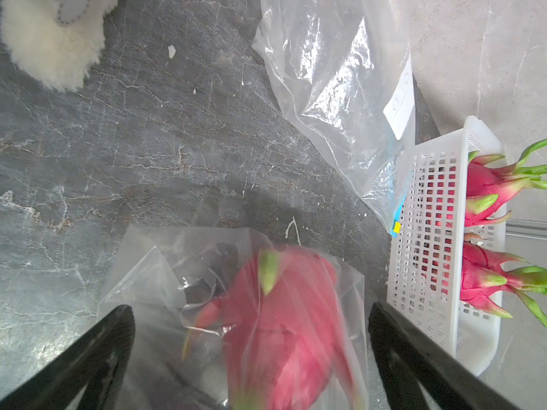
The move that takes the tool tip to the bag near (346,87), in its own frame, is 89 mm to the right, 58 mm up and 182 mm forward.
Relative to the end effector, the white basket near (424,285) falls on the right.
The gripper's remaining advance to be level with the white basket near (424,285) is 192 mm.
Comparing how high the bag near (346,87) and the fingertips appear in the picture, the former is higher.
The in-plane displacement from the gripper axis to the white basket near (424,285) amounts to 252 mm to the right and 199 mm down.
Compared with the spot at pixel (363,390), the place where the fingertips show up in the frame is higher.
